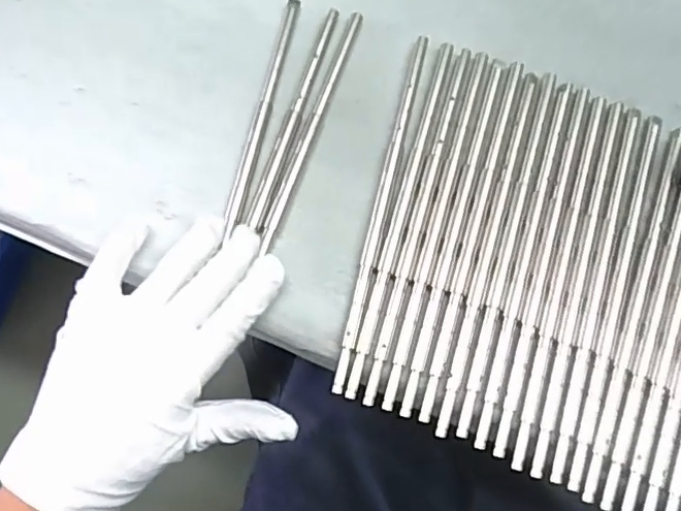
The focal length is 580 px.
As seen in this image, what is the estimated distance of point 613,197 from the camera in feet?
1.11

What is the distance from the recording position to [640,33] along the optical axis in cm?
36.9

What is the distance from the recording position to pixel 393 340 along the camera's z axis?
306 mm

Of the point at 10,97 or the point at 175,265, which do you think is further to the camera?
the point at 10,97

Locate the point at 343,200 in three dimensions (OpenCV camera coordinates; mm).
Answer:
(1, -31, 329)

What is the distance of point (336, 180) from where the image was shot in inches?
13.08

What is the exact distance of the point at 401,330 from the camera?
0.31 m

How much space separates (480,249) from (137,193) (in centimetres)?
19.2

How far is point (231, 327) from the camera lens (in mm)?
288

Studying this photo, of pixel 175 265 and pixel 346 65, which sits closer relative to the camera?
pixel 175 265

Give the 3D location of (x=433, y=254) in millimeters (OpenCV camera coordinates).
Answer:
(50, 0, 318)

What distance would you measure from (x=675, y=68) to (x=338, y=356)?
10.48 inches

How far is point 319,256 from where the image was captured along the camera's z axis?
32.0cm

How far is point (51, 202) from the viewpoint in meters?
0.31

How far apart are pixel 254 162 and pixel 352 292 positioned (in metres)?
0.09

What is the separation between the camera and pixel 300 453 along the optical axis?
1.208ft

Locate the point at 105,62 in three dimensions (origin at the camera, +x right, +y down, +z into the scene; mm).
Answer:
(-140, -115, 338)

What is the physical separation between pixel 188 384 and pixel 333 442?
0.12 m

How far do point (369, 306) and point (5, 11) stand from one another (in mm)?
281

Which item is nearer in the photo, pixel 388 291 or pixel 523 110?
pixel 388 291

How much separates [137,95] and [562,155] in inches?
9.76
